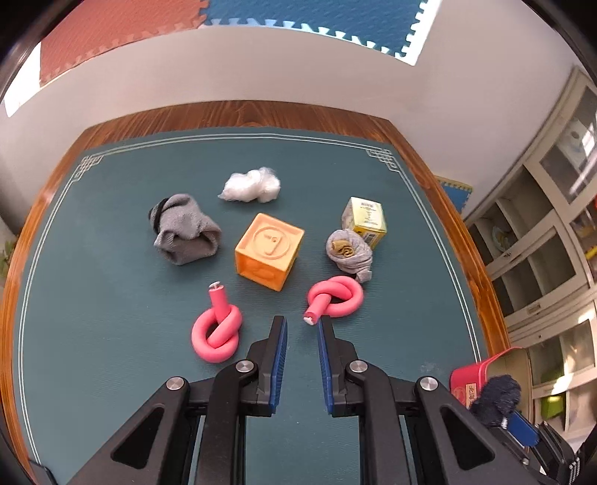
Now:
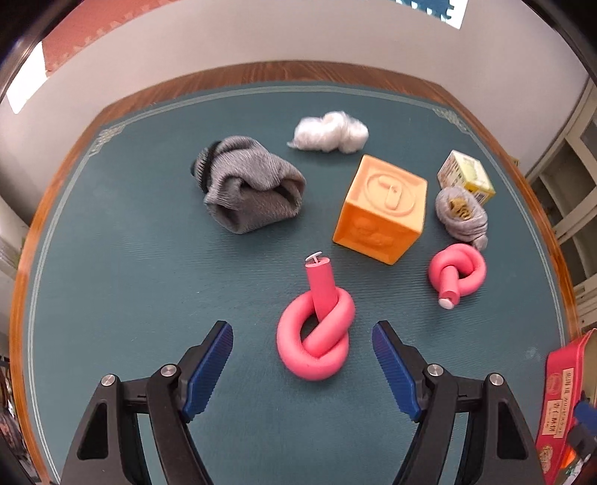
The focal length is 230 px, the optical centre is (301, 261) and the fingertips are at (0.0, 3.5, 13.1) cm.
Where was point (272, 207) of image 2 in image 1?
[196, 250]
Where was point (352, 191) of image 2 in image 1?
[242, 242]
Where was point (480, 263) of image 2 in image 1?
[357, 292]
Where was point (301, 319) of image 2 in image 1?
[207, 324]
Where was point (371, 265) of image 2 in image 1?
[264, 291]
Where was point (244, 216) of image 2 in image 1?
[179, 254]
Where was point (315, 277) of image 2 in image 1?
[214, 298]
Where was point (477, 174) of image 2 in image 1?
[370, 216]
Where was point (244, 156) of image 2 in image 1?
[178, 215]
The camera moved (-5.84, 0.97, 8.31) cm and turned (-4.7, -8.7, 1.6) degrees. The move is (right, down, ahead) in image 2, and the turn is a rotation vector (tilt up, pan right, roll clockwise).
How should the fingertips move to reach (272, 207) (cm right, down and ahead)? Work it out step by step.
In image 1: (196, 250)
Lens distortion: too large to triangulate
Estimated depth ≈ 16.6 cm
Right of the camera = (x - centre x) * depth / focal length = (272 - 301) * 16.6 / 230 = -2.1 cm
Down from the camera = (y - centre y) * depth / focal length = (207 - 261) * 16.6 / 230 = -3.9 cm
From the fingertips = (right, down, depth) - fingertips = (-2.1, -3.9, 16.6) - (0.0, 3.5, 13.1) = (-2.1, -7.4, 3.5) cm
If I closed now, would that point be between the fingertips? no
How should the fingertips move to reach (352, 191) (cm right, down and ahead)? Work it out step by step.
In image 1: (242, 242)
Lens distortion: small
Corrected for the turn = (242, 242) rotated by (4.7, 8.7, -1.6) degrees = (277, 225)
Shift in x = 277 - 352 = -75 px
Pixels from centre = 277 - 301 = -24 px
Depth = (focal length * move right - pixels from centre * move ahead) / shift = (230 * (-5.84) - (-24) * 8.31) / (-75) = (-1343.2 - (-199.44)) / (-75) = -1143.76 / (-75) = 15.3 cm
Right of the camera ≈ 3.6 cm
Down from the camera ≈ -4.9 cm
From the fingertips = (right, down, depth) - fingertips = (3.6, -4.9, 15.3) - (0.0, 3.5, 13.1) = (3.6, -8.4, 2.2) cm
If I closed now, would that point be between the fingertips? no
